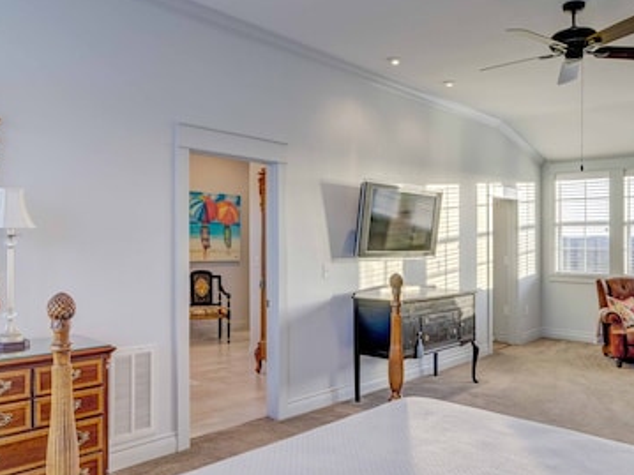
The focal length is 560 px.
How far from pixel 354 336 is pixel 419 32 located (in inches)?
103

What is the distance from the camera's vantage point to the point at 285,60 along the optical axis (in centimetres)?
459

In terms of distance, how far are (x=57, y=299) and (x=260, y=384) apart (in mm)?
3886

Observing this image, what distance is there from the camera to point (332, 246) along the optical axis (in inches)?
195

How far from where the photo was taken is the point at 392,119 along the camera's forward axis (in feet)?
18.2

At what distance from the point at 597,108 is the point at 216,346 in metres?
5.72

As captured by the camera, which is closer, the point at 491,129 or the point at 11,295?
the point at 11,295

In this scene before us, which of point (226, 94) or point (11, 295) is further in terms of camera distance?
point (226, 94)

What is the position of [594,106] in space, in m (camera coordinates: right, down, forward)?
(3.23, -1.52, 6.24)

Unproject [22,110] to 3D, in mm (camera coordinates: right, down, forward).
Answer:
(-1569, -684, 3297)

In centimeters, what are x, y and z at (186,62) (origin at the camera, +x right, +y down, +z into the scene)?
(-86, -118, 399)

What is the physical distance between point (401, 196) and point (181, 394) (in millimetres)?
2713

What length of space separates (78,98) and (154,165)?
0.58 m

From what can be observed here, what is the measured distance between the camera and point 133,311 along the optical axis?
3693 millimetres

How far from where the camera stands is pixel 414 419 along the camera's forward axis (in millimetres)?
2269

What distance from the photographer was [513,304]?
7.50 meters

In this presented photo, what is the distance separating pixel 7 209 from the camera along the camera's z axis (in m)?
2.99

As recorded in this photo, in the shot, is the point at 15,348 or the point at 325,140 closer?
the point at 15,348

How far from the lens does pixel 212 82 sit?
4.13m

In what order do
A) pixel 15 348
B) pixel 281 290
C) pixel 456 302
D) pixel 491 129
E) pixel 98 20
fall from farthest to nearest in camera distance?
pixel 491 129
pixel 456 302
pixel 281 290
pixel 98 20
pixel 15 348

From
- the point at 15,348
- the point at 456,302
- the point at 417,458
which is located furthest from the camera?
the point at 456,302

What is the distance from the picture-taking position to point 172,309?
388cm

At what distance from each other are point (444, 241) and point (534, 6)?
9.71 ft
